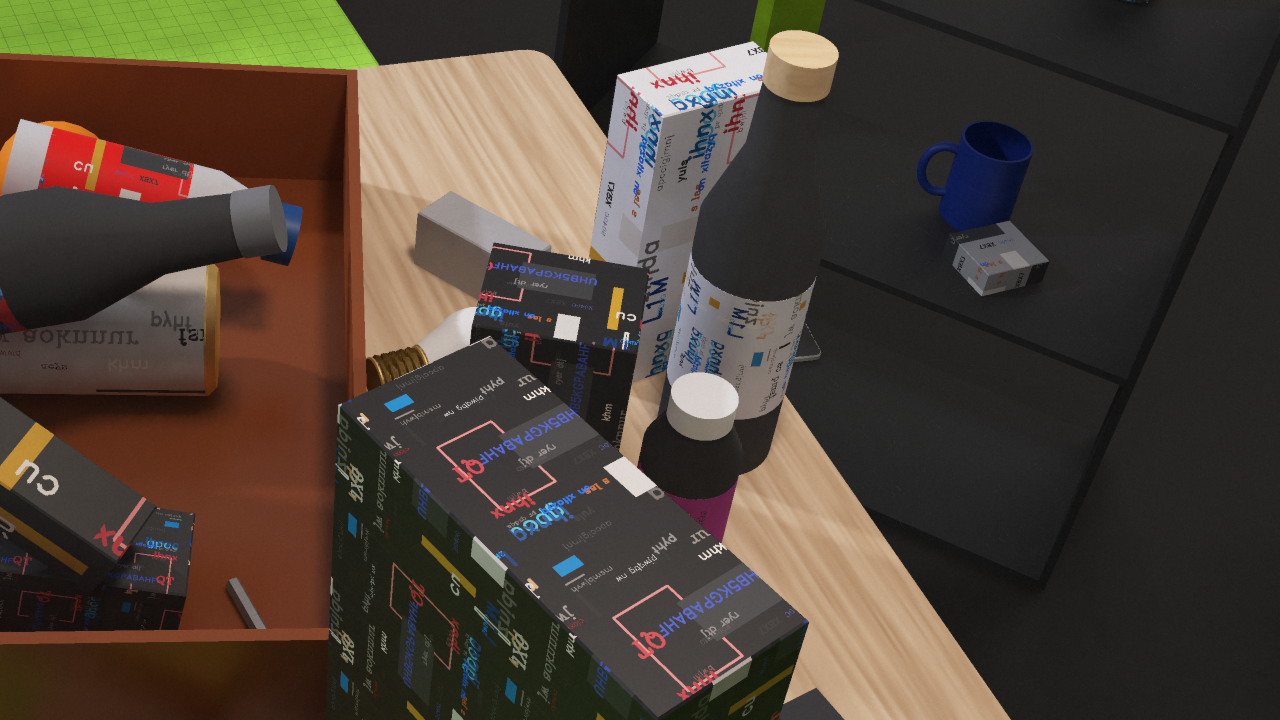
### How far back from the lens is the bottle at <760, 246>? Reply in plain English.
Along the camera's viewing axis, the bottle at <760, 246> is 79.2 cm out.

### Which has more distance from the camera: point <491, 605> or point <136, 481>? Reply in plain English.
Measured from the camera, the farther of point <136, 481> and point <491, 605> is point <136, 481>.

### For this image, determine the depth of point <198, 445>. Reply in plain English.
Looking through the camera, point <198, 445> is about 84.6 cm away.

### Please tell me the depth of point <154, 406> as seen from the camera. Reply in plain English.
The camera sees point <154, 406> at a depth of 86.1 cm.

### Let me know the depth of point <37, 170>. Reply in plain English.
The camera's distance to point <37, 170> comes out to 81.5 cm.

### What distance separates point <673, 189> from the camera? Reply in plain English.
Point <673, 189> appears at a camera distance of 84.6 cm.

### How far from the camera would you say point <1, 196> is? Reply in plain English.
The range from the camera to point <1, 196> is 76.7 cm.

